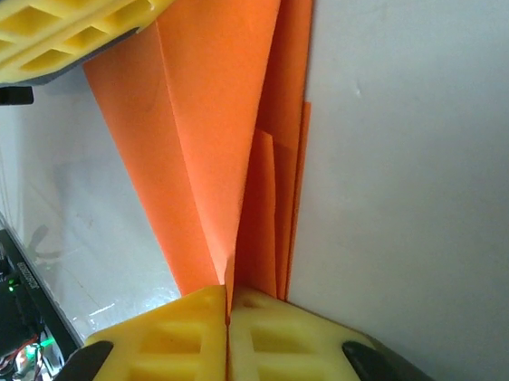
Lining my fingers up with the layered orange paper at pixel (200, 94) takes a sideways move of 7 mm left.
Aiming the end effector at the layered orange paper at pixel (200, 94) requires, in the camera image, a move up.
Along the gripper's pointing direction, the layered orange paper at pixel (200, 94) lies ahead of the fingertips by 12 mm.
